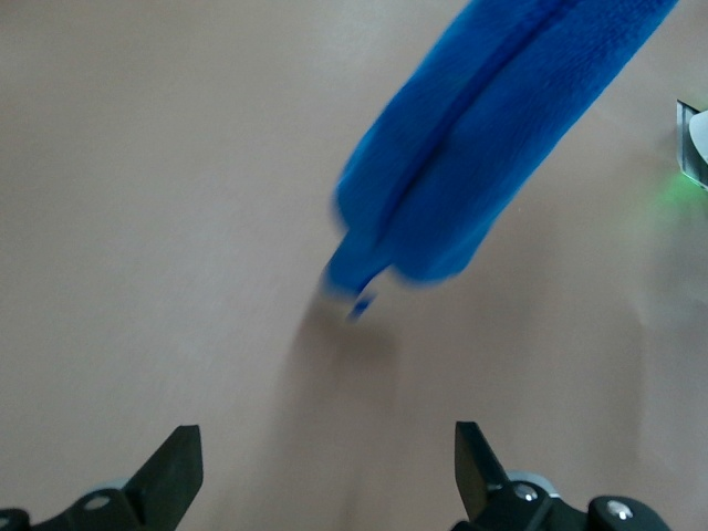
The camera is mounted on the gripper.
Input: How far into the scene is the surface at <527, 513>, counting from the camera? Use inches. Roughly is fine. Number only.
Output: 4
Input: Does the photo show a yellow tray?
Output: no
